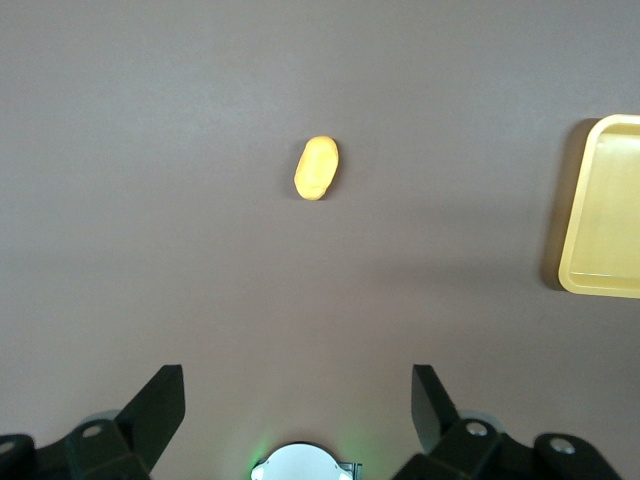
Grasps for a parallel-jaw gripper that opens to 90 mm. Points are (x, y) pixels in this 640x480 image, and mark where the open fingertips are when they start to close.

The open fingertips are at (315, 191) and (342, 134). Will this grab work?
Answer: No

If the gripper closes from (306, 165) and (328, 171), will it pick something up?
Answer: No

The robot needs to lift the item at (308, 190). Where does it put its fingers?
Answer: [[294, 159], [340, 177]]

